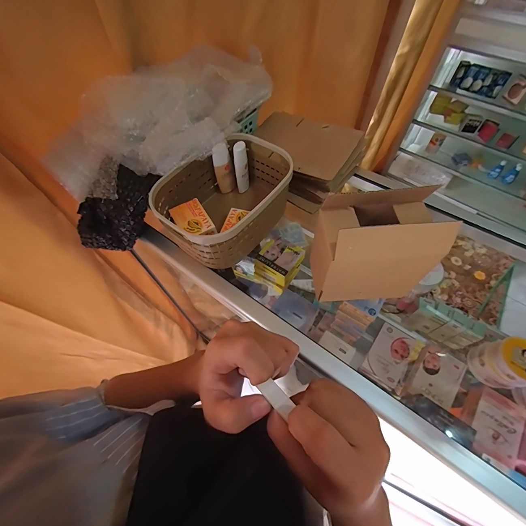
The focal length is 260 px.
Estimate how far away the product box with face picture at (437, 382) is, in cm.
52.1
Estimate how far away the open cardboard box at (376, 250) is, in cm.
34.3
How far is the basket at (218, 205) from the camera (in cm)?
45.4
